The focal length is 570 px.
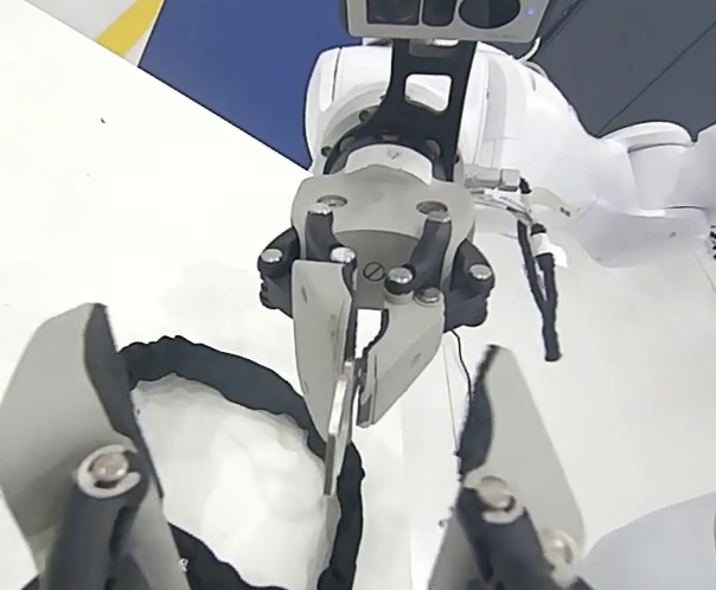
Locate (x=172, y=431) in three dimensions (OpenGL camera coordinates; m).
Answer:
(-0.124, -0.091, -0.366)

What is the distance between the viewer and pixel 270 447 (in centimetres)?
40.6

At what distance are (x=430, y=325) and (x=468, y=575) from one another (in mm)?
103

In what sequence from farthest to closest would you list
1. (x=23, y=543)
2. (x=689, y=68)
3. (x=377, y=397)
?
(x=689, y=68) → (x=23, y=543) → (x=377, y=397)

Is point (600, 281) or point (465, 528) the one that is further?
point (600, 281)

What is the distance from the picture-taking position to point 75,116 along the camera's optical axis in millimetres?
526

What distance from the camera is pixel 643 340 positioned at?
304.6cm

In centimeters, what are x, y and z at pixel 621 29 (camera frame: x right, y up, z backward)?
(161.2, 162.5, -370.6)

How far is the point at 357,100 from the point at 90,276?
247 millimetres

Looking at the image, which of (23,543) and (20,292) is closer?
(23,543)

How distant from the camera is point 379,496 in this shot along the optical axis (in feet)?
1.436

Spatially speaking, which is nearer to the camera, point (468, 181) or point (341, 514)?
point (468, 181)

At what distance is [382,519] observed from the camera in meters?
0.423

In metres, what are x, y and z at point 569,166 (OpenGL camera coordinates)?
(0.134, 0.081, -0.380)

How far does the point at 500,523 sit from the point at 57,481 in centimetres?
6.9

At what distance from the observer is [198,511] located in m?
0.339

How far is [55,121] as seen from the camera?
505 millimetres

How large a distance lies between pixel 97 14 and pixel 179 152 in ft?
5.477

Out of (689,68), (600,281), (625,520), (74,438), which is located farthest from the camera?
(689,68)

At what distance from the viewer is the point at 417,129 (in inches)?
10.49

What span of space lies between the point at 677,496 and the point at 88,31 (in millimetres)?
2645

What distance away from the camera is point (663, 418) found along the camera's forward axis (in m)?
2.557

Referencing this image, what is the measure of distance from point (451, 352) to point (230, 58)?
1.117 metres
